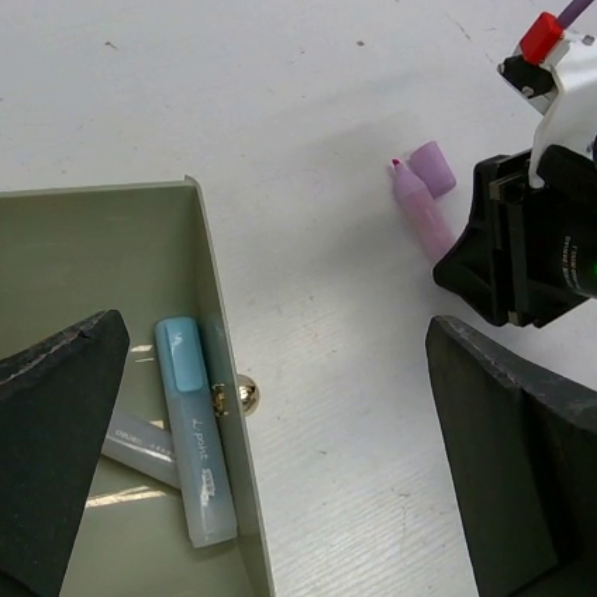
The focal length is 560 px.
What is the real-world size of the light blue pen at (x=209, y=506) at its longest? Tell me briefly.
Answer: Somewhere around 4.5 inches.
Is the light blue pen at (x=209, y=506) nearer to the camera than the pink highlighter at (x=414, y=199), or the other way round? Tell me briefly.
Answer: Should be the light blue pen.
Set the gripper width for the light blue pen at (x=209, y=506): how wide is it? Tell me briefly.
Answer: About 0.9 inches.
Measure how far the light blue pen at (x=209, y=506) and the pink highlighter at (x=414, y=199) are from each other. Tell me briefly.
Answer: About 10.3 inches.
